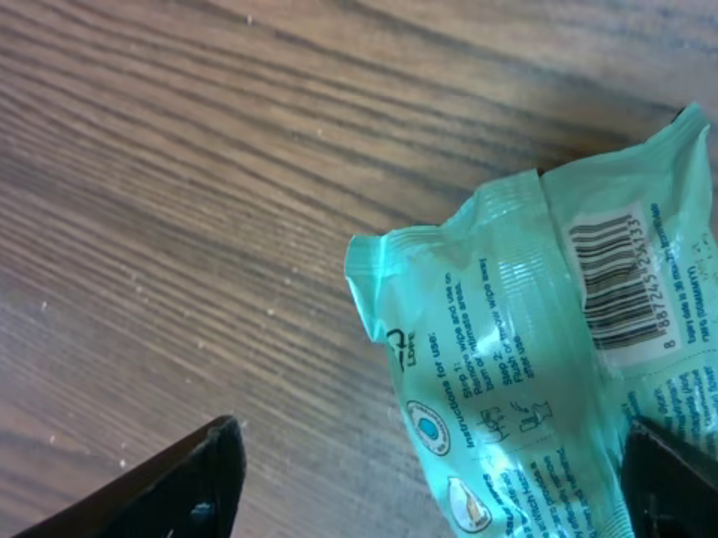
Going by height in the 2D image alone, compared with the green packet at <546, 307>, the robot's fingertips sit lower.
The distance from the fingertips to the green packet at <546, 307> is 36 mm.
